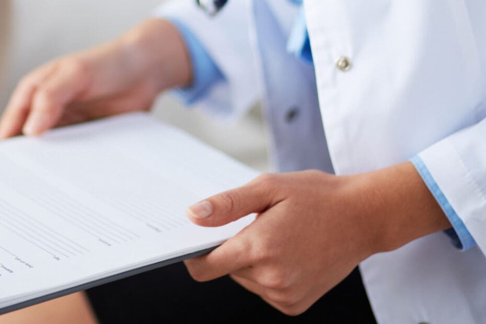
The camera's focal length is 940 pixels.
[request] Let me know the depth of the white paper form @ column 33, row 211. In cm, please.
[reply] 65.1 centimetres
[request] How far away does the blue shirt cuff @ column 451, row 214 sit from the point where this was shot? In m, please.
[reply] 0.645 metres
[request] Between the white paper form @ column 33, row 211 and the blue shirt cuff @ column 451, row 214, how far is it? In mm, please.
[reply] 289 millimetres
